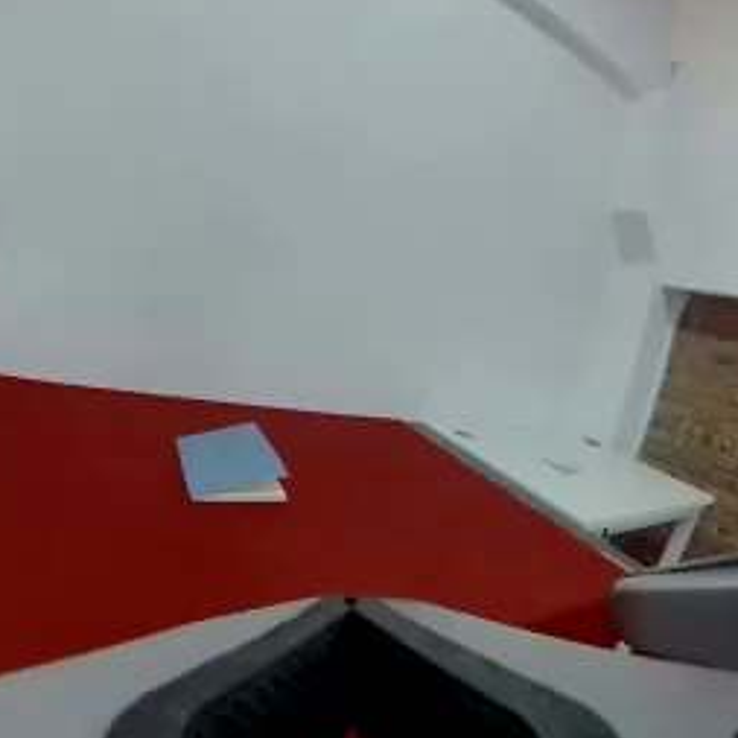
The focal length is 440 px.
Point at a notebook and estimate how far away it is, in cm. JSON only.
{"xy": [234, 465], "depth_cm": 70.5}
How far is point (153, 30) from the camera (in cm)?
79.9
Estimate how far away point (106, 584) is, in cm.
40.0
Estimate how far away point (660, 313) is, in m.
1.558
